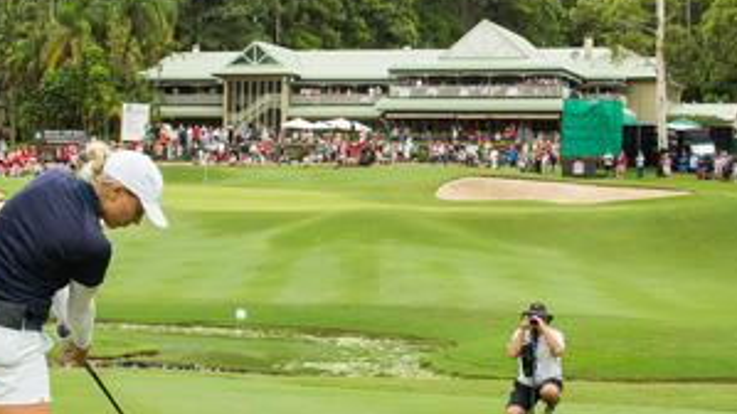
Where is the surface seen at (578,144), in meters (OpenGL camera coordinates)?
(9.58, 2.90, -66.69)

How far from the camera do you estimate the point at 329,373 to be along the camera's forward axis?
24.4 meters

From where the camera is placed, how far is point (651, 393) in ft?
71.1

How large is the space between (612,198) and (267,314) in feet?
96.7

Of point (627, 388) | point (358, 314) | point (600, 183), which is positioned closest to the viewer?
point (627, 388)

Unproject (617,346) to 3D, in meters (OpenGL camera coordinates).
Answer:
(4.51, -2.53, -26.60)

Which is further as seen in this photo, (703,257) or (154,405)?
(703,257)

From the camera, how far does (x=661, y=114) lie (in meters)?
67.4

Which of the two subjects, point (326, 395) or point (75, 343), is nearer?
point (75, 343)

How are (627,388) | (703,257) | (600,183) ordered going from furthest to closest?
1. (600,183)
2. (703,257)
3. (627,388)

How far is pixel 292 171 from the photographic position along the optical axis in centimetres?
7427

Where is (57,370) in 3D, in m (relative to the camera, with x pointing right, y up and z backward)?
(-4.26, -2.26, -19.44)

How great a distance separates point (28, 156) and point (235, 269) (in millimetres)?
38760

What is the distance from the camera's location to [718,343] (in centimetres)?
2678

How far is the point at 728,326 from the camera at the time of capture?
95.3 ft

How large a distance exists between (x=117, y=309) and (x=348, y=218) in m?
13.6

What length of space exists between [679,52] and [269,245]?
3098cm

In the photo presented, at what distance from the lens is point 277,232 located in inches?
1719

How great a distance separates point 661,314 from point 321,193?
32.5 m

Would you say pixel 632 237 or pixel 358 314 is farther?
pixel 632 237

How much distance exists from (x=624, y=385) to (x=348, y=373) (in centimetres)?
456

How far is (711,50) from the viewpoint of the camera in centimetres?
7334

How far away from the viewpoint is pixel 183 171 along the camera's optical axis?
72890 mm
